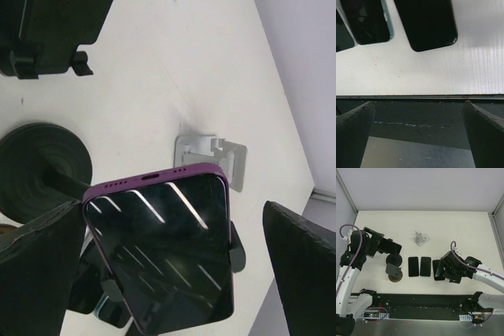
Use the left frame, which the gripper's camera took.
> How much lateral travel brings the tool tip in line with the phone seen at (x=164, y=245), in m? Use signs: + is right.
-0.004
